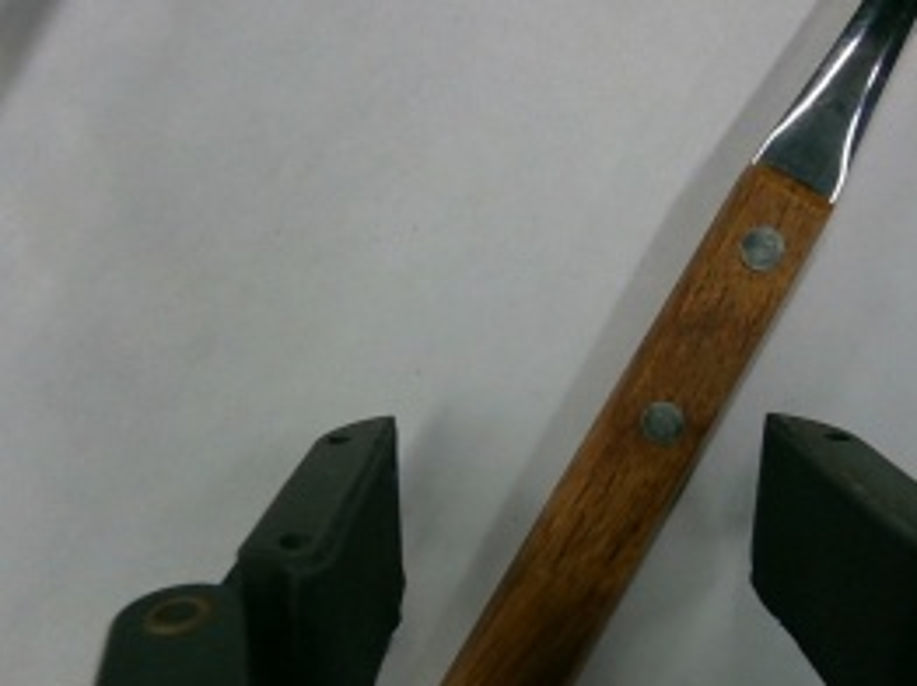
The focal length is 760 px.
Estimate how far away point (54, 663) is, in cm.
11.6
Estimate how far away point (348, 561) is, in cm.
7.2
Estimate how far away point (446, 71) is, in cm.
11.4
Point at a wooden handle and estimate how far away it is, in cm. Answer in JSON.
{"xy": [519, 659], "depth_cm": 10.8}
